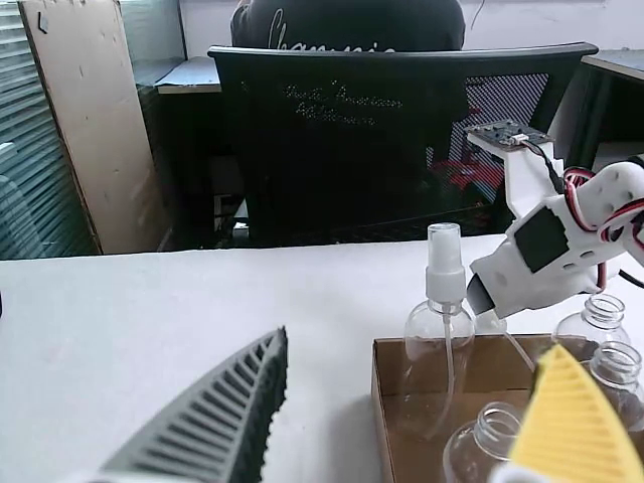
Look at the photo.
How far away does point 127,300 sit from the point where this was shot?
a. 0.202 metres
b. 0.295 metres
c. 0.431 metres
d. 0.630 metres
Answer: c. 0.431 metres
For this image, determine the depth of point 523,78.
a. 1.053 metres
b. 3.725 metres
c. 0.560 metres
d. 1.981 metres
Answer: c. 0.560 metres
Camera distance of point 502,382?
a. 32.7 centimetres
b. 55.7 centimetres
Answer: a. 32.7 centimetres
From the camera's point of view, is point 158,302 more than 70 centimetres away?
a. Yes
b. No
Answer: b. No
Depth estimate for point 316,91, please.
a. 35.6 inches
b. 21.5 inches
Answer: b. 21.5 inches
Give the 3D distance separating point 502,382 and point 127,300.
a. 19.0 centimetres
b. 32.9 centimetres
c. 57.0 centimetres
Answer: b. 32.9 centimetres
